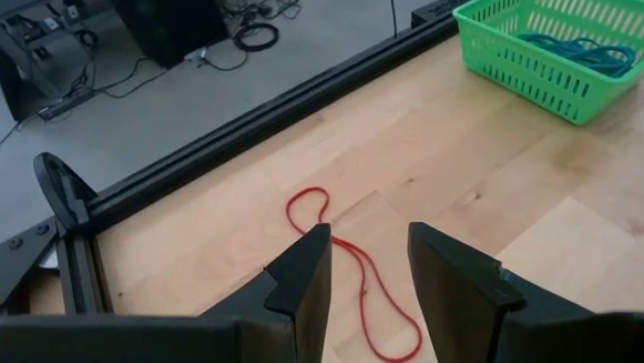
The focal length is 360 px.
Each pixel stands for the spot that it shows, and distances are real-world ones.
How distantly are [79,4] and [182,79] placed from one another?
3.119 ft

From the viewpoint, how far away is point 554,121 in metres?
0.292

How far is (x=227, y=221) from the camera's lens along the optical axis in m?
0.288

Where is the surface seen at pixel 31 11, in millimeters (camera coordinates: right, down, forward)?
(-1697, -992, 2142)

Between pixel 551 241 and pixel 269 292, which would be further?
pixel 551 241

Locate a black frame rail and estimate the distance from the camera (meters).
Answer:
(254, 117), 0.335 meters

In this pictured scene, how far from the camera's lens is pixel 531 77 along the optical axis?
289 mm

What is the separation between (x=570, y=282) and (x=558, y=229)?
3.8cm

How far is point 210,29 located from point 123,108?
670 millimetres

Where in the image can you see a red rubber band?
[367, 275]

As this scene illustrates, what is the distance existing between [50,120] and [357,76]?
7.313 feet

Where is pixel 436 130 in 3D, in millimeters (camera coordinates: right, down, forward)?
(100, -44, 310)

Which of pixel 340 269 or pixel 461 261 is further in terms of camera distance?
pixel 340 269

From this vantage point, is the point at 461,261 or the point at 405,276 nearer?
the point at 461,261

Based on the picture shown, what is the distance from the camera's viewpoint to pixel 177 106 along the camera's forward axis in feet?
6.071

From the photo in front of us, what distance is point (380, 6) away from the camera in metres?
2.149

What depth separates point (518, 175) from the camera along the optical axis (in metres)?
0.266

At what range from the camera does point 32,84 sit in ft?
7.311

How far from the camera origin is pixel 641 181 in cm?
24.4
